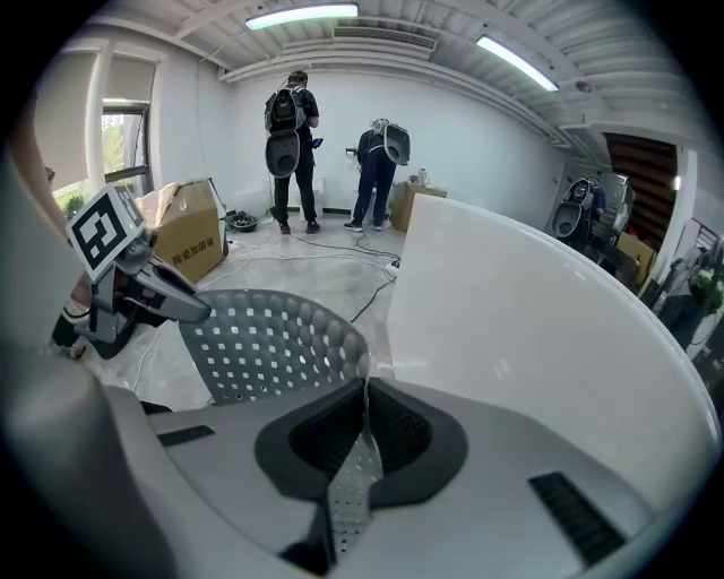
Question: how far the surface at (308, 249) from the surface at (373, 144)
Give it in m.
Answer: about 1.25 meters

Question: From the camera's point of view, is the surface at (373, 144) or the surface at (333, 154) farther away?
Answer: the surface at (333, 154)

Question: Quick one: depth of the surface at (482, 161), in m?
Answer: about 2.15 meters

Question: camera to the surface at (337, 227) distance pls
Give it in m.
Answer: about 2.04 meters

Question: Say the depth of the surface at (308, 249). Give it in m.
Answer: about 1.41 meters

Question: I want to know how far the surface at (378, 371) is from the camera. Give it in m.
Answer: about 0.59 meters

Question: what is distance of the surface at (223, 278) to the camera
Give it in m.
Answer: about 0.95 meters

